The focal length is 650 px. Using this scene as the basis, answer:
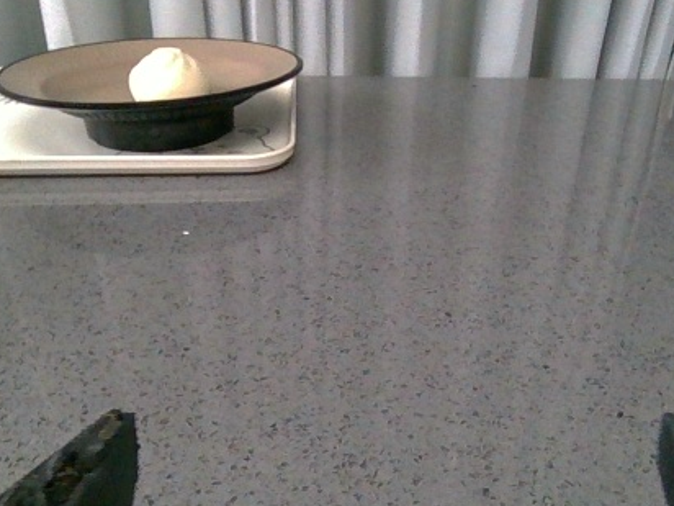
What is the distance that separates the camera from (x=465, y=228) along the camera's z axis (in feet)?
1.218

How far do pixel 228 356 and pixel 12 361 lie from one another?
0.281 ft

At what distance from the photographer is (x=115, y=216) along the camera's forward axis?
1.235 ft

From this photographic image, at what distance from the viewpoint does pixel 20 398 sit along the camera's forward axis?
0.768ft

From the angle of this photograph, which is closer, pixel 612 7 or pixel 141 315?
pixel 141 315

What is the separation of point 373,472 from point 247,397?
0.057m

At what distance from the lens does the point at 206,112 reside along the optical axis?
1.509 ft

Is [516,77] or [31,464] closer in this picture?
[31,464]

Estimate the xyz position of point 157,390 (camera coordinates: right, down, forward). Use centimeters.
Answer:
(-6.7, 5.1, 23.9)

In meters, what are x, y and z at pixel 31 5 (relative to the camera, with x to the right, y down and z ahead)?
(-0.323, -0.261, 0.693)

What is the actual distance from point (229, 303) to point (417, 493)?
132 millimetres

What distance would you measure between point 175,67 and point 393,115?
199 millimetres

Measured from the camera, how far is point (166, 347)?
263 mm

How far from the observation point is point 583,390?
0.244 meters

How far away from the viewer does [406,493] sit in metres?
0.198

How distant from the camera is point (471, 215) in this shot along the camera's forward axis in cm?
38.8

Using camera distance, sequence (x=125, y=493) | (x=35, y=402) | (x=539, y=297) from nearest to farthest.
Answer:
1. (x=125, y=493)
2. (x=35, y=402)
3. (x=539, y=297)

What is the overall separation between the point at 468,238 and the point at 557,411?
14.3 centimetres

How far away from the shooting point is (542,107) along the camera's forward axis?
622mm

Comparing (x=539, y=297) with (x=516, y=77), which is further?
(x=516, y=77)

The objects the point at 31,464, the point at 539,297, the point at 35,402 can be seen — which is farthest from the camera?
the point at 539,297

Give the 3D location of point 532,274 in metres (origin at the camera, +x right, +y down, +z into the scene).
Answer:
(0.097, 0.011, 0.325)

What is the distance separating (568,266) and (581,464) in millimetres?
143
